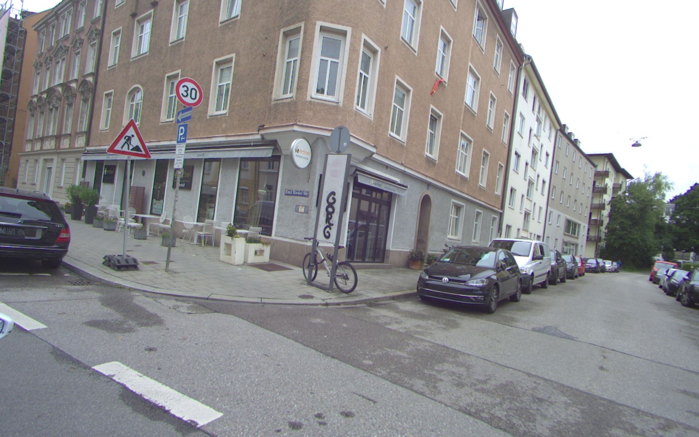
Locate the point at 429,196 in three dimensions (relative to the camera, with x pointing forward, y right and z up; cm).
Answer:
(1626, 353, 140)

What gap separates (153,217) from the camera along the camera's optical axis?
13697 millimetres

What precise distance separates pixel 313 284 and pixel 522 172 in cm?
2595

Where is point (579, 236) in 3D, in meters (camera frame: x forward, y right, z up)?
(50.23, 31.88, -1.11)

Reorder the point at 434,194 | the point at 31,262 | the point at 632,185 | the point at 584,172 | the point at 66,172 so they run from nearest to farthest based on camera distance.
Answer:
the point at 31,262, the point at 434,194, the point at 66,172, the point at 584,172, the point at 632,185

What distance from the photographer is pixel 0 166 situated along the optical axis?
3113cm

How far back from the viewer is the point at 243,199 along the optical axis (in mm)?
12618

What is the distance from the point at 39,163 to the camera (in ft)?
87.2

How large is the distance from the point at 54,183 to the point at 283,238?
74.0ft

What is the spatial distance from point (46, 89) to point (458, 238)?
106 feet

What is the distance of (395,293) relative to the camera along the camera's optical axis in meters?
8.78

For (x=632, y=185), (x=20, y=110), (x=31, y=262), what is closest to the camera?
(x=31, y=262)

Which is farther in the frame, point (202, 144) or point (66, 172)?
point (66, 172)

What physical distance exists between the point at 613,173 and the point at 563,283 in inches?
2655

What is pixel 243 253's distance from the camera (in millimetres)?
9547

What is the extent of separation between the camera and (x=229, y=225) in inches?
471

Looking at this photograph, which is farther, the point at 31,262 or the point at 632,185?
the point at 632,185

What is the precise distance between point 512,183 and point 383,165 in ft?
58.3

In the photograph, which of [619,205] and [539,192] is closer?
[539,192]

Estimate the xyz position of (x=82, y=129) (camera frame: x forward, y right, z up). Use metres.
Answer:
(22.22, -16.64, 5.88)

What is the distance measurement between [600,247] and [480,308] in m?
72.5

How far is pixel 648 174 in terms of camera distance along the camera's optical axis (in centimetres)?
7195

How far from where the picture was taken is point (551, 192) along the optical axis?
39.3m
